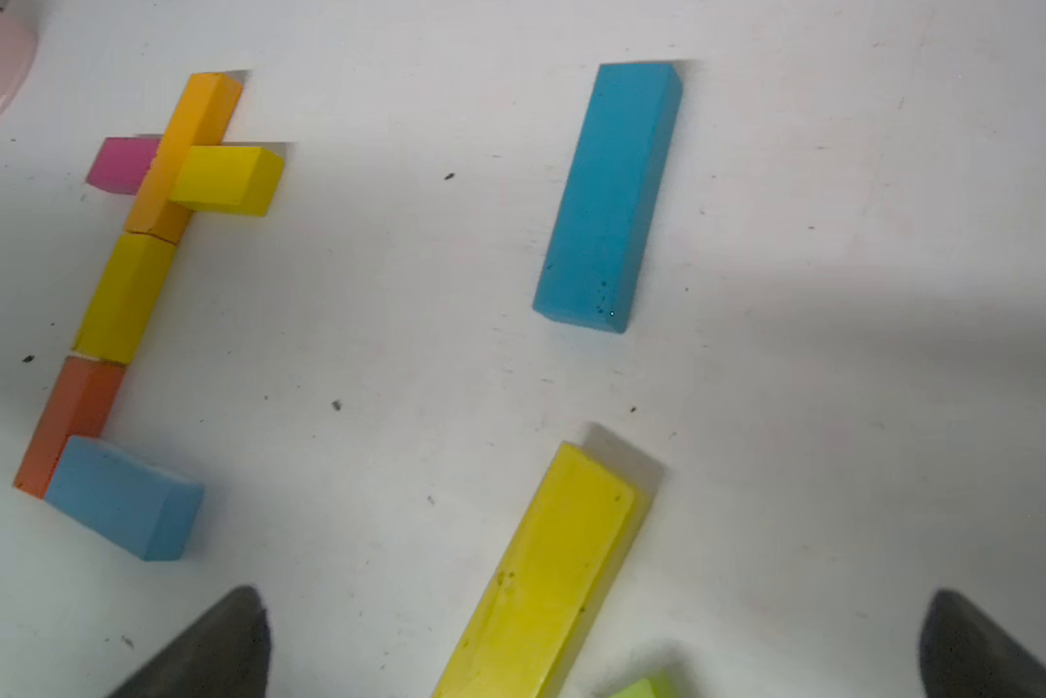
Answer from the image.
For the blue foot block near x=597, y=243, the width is 3.2 centimetres.
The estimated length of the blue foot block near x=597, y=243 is 9.1 centimetres.
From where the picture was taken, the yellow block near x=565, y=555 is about 18.7 centimetres away.
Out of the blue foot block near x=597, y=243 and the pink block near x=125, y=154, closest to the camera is the blue foot block.
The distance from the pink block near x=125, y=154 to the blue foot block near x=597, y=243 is 32.3 centimetres.
